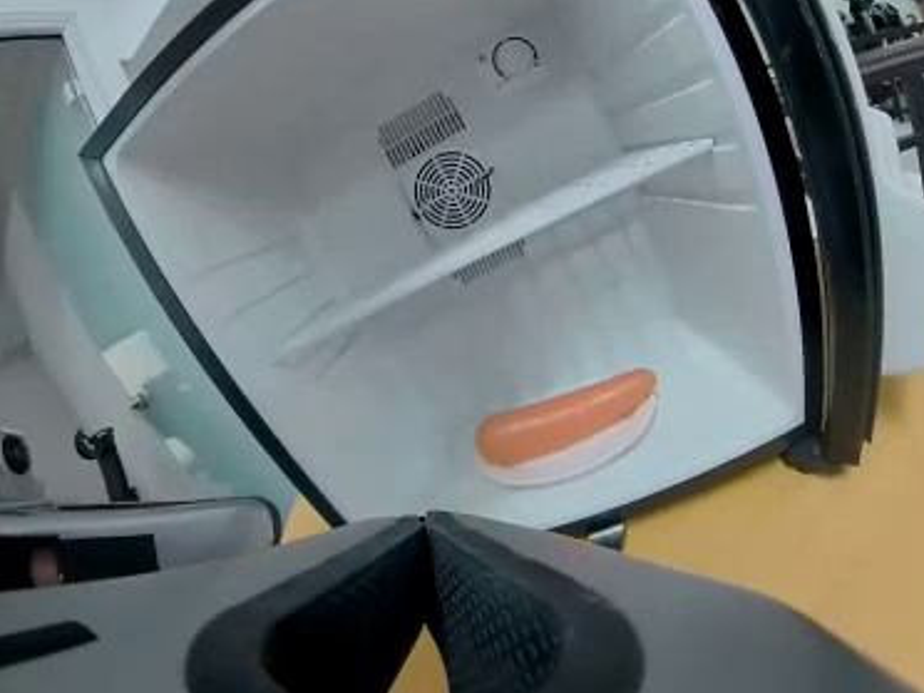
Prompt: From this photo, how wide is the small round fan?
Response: 8.5 cm.

